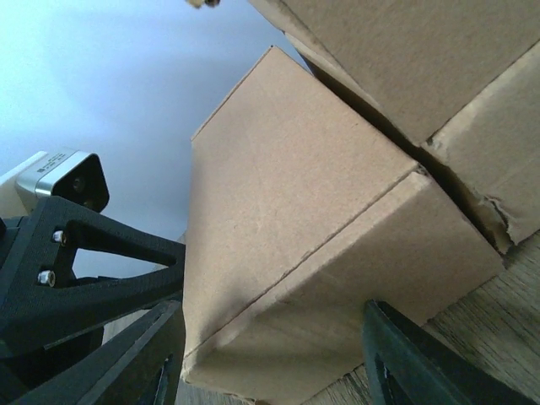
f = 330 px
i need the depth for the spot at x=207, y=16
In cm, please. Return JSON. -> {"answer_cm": 28.0}
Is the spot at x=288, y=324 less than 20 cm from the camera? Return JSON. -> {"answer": true}
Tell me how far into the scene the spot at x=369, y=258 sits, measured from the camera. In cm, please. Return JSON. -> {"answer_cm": 8.2}
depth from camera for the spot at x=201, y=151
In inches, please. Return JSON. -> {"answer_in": 8.2}
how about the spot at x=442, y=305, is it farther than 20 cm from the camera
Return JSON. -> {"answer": false}
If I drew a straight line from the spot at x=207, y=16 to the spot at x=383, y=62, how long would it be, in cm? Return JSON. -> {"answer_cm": 26.4}
